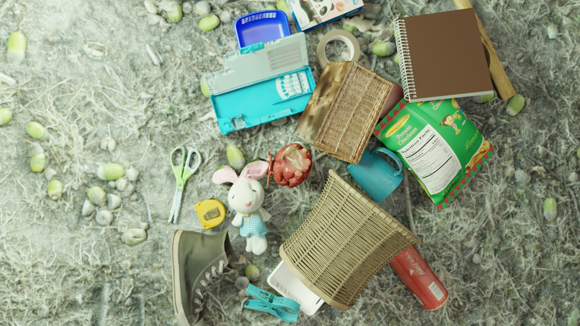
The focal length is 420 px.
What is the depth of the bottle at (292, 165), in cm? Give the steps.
Edge pixels: (269, 164), (312, 164)
Physical size ≈ 9.2 cm
Size in the image = 312 − 269 = 43 px
Depth = focal length × physical size / size in the image = 420 × 9.2 / 43 = 89.9 cm
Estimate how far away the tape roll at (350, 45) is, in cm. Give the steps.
Edge pixels: (316, 52), (358, 43)
Physical size ≈ 9.7 cm
Size in the image = √((358 − 316)² + (52 − 43)²) = 43 px
Depth = focal length × physical size / size in the image = 420 × 9.7 / 43 = 94.7 cm
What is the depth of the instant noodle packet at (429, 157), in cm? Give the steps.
Edge pixels: (400, 100), (469, 180)
Physical size ≈ 23.2 cm
Size in the image = √((469 − 400)² + (180 − 100)²) = 106 px
Depth = focal length × physical size / size in the image = 420 × 23.2 / 106 = 91.9 cm
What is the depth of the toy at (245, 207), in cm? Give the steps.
Edge pixels: (252, 161), (256, 255)
Physical size ≈ 19.8 cm
Size in the image = √((256 − 252)² + (255 − 161)²) = 94 px
Depth = focal length × physical size / size in the image = 420 × 19.8 / 94 = 88.5 cm
